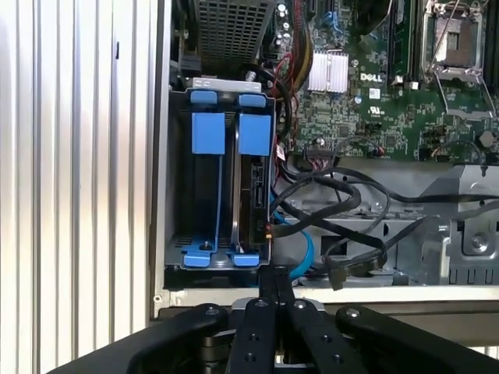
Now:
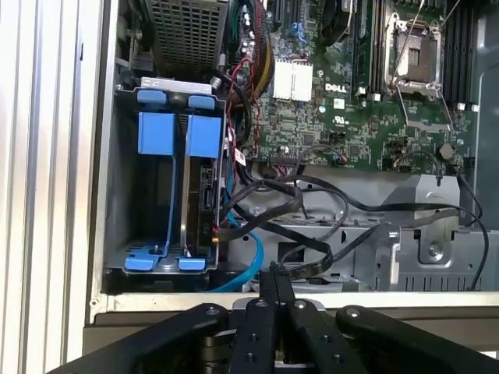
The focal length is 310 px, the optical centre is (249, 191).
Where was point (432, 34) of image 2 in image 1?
[472, 16]
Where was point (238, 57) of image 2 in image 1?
[272, 49]
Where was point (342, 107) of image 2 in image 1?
[378, 96]
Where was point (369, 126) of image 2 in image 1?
[405, 116]
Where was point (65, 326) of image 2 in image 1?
[112, 316]
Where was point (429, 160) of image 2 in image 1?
[469, 148]
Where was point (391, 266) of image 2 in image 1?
[442, 260]
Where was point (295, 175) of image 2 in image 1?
[331, 168]
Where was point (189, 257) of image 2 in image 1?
[242, 253]
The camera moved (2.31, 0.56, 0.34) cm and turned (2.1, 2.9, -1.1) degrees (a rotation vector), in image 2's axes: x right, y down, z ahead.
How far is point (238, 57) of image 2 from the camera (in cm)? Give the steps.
In image 1: (272, 49)
Lens distortion: small
Corrected for the turn = (272, 49) rotated by (-2.1, -2.9, 1.1) degrees = (259, 63)
Shift in x = 259 − 238 = 21 px
Pixels from centre = 259 − 249 = 10 px
Depth = (focal length × move right − pixels from centre × move ahead) ÷ shift = (310 × 2.31 − 10 × 0.34) ÷ 21 = (716.1 − 3.4) ÷ 21 = 712.7 ÷ 21 = 33.9 cm
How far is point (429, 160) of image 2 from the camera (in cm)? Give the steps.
In image 1: (469, 148)
Lens distortion: small
Corrected for the turn = (469, 148) rotated by (-2.1, -2.9, 1.1) degrees = (446, 165)
Shift in x = 446 − 429 = 17 px
Pixels from centre = 446 − 249 = 197 px
Depth = (focal length × move right − pixels from centre × move ahead) ÷ shift = (310 × 2.31 − 197 × 0.34) ÷ 17 = (716.1 − 66.98) ÷ 17 = 649.12 ÷ 17 = 38.2 cm
